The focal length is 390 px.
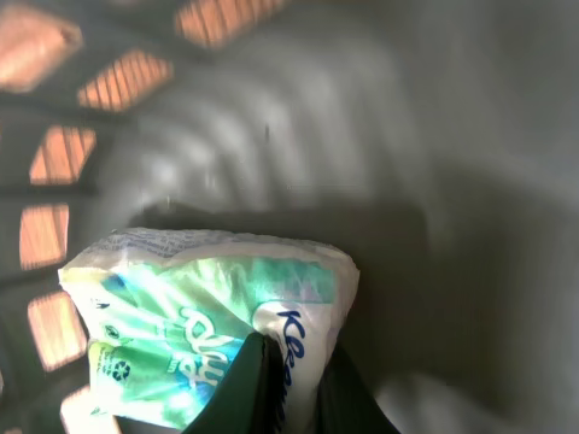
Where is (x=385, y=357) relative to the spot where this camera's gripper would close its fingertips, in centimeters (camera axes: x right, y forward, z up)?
(2.4, 0.4, -0.2)

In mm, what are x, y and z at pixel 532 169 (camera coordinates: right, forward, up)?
(50, 80, 10)

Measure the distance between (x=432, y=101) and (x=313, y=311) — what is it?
5.3cm

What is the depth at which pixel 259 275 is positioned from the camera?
7.6cm

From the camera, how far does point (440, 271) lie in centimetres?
9.1

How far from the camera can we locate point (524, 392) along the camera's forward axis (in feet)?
0.28

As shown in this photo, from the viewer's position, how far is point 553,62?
0.08m

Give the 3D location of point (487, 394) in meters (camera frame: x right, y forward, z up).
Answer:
(0.046, 0.090, -0.042)

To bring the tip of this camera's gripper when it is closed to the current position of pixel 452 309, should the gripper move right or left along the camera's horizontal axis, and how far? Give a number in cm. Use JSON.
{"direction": "right", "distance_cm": 3.8}

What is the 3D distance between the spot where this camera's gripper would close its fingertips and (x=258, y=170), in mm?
49

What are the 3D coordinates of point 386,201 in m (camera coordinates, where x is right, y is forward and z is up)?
(0.023, 0.094, 0.004)

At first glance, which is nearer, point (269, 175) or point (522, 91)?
point (522, 91)

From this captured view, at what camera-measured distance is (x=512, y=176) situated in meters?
0.08

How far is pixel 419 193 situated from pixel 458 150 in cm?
1.3

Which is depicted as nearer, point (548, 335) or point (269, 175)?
point (548, 335)

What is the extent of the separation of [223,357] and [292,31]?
79mm

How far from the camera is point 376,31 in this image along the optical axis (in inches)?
3.51

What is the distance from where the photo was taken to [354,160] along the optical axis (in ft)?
0.31

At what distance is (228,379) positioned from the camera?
0.07 m

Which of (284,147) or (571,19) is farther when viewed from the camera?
(284,147)

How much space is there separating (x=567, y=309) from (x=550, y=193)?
2.5cm

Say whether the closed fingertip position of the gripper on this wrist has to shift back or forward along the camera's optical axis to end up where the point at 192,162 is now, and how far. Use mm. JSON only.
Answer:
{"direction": "forward", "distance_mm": 21}

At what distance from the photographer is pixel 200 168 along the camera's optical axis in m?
0.12

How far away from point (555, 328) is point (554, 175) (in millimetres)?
33
